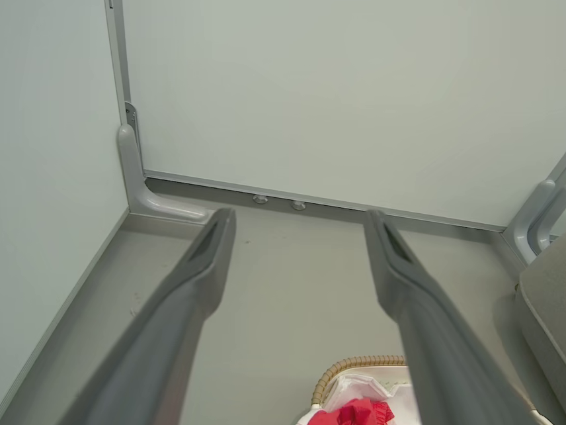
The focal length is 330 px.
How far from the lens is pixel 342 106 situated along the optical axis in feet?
1.992

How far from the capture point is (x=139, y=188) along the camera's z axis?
22.80 inches

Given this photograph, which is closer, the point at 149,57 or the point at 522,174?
the point at 149,57

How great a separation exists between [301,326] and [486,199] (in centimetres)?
52.5

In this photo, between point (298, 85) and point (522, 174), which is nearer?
point (298, 85)

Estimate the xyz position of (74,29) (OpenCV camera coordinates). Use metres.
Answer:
(-0.235, -0.206, 0.356)

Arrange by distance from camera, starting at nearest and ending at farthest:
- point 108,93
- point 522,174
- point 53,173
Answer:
1. point 53,173
2. point 108,93
3. point 522,174

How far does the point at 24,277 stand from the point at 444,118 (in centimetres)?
70.2

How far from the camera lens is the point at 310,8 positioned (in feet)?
1.649

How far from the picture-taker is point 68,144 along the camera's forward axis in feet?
1.274

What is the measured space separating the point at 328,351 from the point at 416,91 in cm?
49.0

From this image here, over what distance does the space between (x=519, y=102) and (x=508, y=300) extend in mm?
423

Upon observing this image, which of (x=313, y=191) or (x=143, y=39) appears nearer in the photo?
(x=143, y=39)

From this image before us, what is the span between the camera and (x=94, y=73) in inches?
16.35

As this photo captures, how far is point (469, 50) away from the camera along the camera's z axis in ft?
1.778

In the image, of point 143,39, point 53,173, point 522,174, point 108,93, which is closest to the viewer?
point 53,173

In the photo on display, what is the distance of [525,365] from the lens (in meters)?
0.585

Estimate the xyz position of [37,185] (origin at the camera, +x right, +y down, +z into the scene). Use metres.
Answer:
(-0.262, -0.029, 0.346)

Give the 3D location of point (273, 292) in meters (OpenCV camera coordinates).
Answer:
(-0.017, 0.150, 0.617)

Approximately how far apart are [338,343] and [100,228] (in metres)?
0.431

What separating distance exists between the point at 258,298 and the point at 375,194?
1.154 feet

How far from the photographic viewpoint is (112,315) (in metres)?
0.524

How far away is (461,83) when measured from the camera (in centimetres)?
57.9
